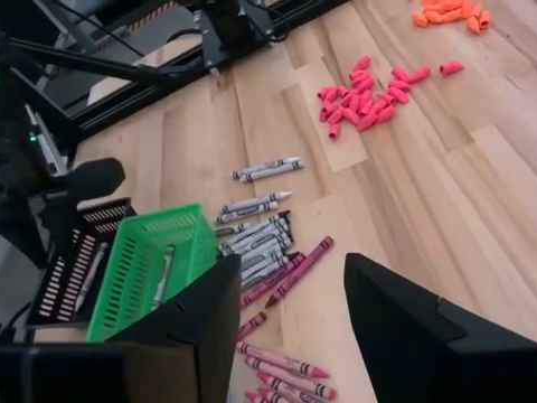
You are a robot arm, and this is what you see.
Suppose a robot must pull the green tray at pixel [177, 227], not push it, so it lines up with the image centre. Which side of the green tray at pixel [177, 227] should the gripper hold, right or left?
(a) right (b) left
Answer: a
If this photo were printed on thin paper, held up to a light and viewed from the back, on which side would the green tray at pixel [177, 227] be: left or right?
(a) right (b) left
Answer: a
